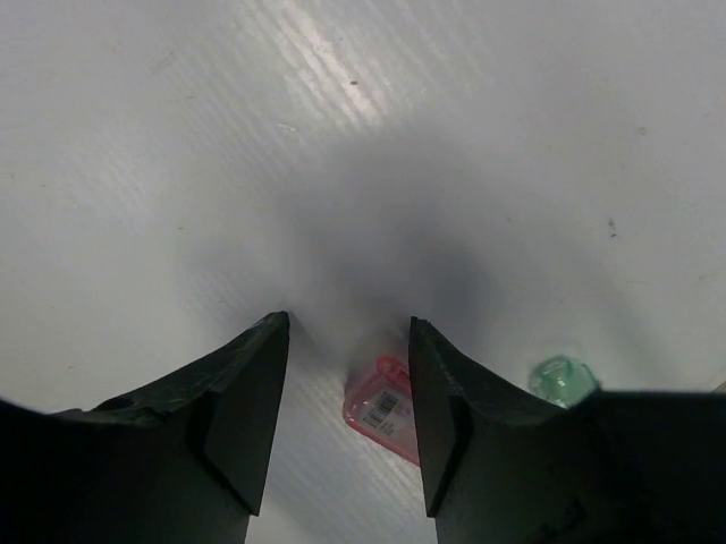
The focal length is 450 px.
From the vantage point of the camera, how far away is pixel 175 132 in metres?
0.136

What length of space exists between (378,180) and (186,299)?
0.246ft

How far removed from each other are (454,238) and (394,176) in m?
0.028

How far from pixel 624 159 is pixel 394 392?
10.6cm

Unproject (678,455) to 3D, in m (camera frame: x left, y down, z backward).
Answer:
(-0.022, 0.013, -0.031)

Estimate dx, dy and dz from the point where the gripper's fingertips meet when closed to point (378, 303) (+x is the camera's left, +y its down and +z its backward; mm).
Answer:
(-11, -8, 0)

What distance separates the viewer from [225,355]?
0.342ft

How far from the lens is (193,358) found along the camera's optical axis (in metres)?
0.154

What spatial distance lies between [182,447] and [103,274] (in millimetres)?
102

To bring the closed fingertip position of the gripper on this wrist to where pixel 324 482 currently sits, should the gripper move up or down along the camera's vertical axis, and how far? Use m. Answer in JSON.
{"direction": "down", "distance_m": 0.061}

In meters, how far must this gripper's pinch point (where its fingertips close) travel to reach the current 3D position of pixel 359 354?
0.012

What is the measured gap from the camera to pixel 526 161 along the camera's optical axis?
0.456 feet

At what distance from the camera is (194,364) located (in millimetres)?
98

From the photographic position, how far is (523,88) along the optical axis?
0.439 feet

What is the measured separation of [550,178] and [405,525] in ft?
0.453

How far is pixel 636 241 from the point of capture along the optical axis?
0.145m

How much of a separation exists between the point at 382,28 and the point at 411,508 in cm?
16.7

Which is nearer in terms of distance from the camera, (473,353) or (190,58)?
(190,58)

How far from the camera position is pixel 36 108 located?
0.134 m

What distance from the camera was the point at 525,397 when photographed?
0.266 ft

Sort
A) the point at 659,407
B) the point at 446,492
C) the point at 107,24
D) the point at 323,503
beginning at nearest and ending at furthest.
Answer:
the point at 659,407 < the point at 446,492 < the point at 107,24 < the point at 323,503

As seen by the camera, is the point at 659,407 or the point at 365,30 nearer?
the point at 659,407

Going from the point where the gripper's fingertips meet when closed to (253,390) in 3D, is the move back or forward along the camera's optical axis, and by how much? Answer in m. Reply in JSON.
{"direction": "back", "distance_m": 0.040}

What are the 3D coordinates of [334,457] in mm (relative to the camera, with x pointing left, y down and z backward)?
(11, 67, -164)

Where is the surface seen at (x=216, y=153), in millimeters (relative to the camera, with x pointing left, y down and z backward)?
(46, -38, -138)

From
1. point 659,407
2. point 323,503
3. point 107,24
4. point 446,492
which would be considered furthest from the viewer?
point 323,503

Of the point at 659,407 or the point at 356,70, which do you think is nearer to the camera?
the point at 659,407
